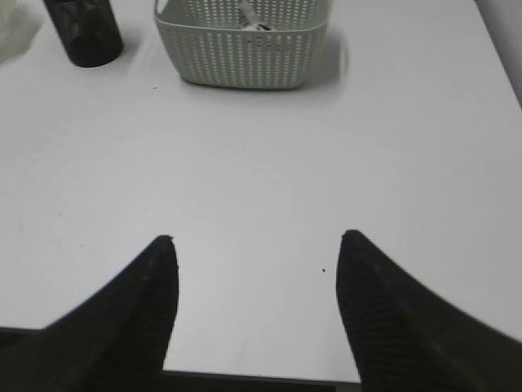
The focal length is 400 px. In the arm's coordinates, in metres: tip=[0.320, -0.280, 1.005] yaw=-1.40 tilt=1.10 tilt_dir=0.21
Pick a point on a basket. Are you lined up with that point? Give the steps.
Basket: at (210, 52)
Spot straight below the gripper: below the picture
Error right in the picture ~ -0.061 m
Error up in the picture ~ 0.347 m
Picture right, in the arm's axes = (cos(yaw), sin(yaw)) = (cos(-1.40), sin(-1.40)) = (0.170, -0.985)
Picture up, in the arm's axes = (-sin(yaw), cos(yaw)) = (0.985, 0.170)
Move = error right * picture right + error up * picture up = -0.061 * (0.170, -0.985) + 0.347 * (0.985, 0.170) = (0.331, 0.119) m
Target = tip + move = (0.320, -0.280) + (0.331, 0.119) = (0.651, -0.161) m
Length of the move = sqrt(0.331**2 + 0.119**2) = 0.352 m
Lined up (within 0.02 m)? 0.352 >= 0.02, so no
